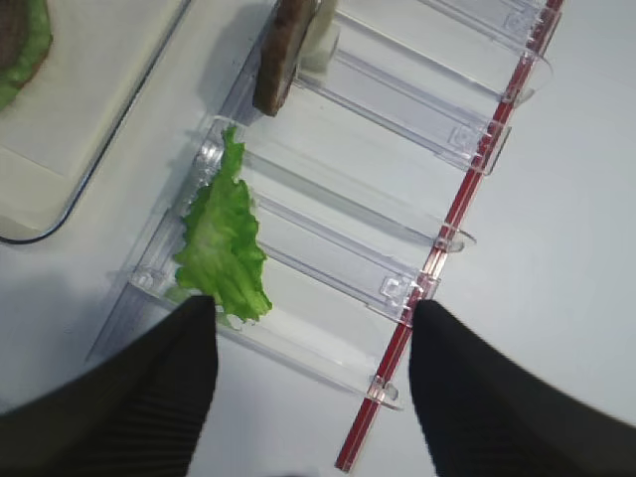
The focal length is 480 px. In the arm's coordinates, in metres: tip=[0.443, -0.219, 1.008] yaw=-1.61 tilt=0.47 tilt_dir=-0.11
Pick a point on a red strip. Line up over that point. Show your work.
Red strip: at (433, 265)
Going straight down, the gripper lands at: (305, 286)
Error right in the picture: about 0.088 m
Error up in the picture: about 0.015 m
Picture right, in the arm's axes = (cos(yaw), sin(yaw)) = (cos(-1.61), sin(-1.61)) = (-0.039, -0.999)
Picture up, in the arm's axes = (-sin(yaw), cos(yaw)) = (0.999, -0.039)
Move = error right * picture right + error up * picture up = 0.088 * (-0.039, -0.999) + 0.015 * (0.999, -0.039) = (0.012, -0.088) m
New position = tip + move = (0.443, -0.219) + (0.012, -0.088) = (0.455, -0.307) m
Length of the move = sqrt(0.012^2 + (-0.088)^2) = 0.089 m
Lined up already (within 0.02 m)? 0.089 >= 0.02, so no
